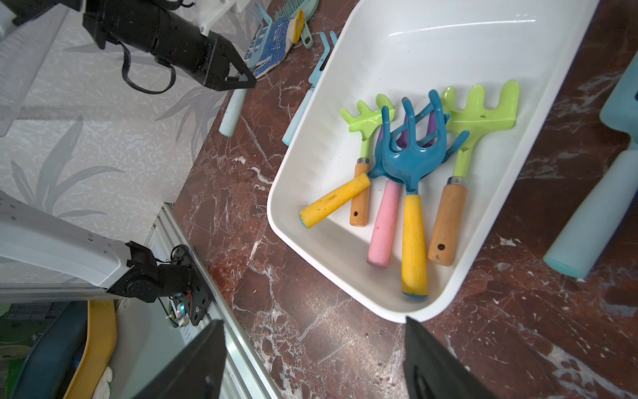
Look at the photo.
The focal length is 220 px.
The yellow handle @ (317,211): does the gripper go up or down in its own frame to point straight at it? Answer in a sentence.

For pointing at the yellow handle @ (317,211), the required vertical shift in the gripper's frame is down.

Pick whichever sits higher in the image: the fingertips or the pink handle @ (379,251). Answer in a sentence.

The pink handle @ (379,251) is higher in the image.

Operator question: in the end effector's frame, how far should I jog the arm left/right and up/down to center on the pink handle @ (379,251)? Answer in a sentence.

To center the pink handle @ (379,251) on the tool axis, the gripper moves 7.8 cm right and 7.8 cm down.

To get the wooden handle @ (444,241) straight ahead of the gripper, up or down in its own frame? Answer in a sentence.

In the gripper frame, pointing straight at the wooden handle @ (444,241) requires the gripper to move down.

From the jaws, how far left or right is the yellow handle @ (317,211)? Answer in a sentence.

The left/right displacement of the yellow handle @ (317,211) relative to the tool tip is 0.6 cm right.

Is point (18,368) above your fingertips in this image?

No.

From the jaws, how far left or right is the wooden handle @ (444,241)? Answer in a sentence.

The left/right displacement of the wooden handle @ (444,241) relative to the tool tip is 13.3 cm right.

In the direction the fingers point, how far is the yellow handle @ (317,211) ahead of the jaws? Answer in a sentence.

Moving straight along its axis, the tool tip reaches the level of the yellow handle @ (317,211) after 19.2 cm.

